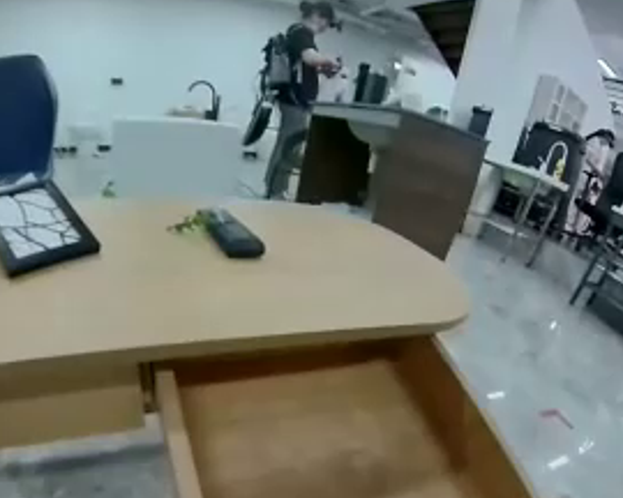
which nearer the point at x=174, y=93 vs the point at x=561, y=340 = The point at x=561, y=340.
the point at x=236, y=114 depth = 5.19 metres.
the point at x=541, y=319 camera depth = 1.83 metres.
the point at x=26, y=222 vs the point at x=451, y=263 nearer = The point at x=26, y=222.
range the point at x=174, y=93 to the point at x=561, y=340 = 5.25 metres.
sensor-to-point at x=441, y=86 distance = 5.12 metres.
